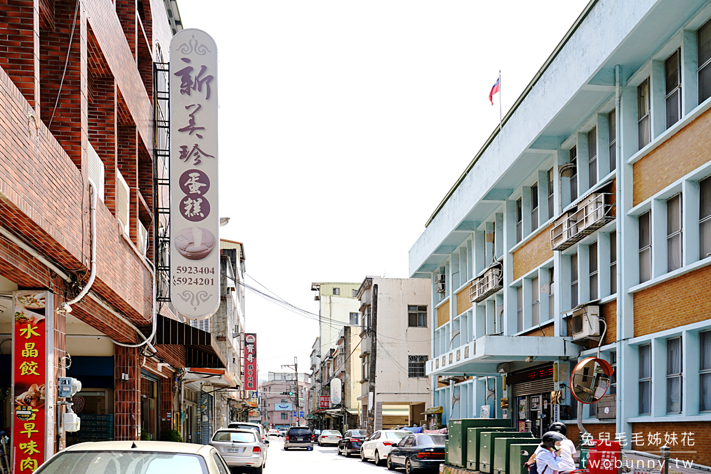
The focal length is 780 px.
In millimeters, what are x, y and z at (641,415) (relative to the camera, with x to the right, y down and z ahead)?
(6370, 3959, 17391)

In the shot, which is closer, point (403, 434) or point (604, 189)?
point (604, 189)

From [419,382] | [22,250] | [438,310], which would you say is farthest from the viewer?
[419,382]

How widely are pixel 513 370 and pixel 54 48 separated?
1842 cm

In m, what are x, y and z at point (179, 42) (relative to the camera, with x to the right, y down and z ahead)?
(-3.68, -4.06, 16.38)

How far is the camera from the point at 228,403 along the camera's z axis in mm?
70812

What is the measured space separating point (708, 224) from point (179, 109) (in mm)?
10719

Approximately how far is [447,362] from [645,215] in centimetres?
1163

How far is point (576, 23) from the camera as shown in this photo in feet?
64.0

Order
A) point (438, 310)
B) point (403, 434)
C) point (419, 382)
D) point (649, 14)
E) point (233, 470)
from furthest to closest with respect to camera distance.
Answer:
point (419, 382) > point (438, 310) > point (403, 434) > point (233, 470) > point (649, 14)

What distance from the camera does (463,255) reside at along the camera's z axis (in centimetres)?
3453

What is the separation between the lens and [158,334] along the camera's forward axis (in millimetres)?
16688

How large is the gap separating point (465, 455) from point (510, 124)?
10.5m

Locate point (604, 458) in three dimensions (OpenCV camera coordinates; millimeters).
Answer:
(3910, 3473, 12273)

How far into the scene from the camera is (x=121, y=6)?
16609mm

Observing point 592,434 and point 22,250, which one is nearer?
point 22,250

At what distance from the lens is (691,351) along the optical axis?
600 inches

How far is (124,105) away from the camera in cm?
1475

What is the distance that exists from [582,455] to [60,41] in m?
10.6

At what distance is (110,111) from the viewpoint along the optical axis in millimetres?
13758

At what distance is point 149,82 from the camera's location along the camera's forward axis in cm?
1881

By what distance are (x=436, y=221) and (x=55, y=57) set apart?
25.4 meters

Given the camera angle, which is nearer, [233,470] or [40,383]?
[40,383]
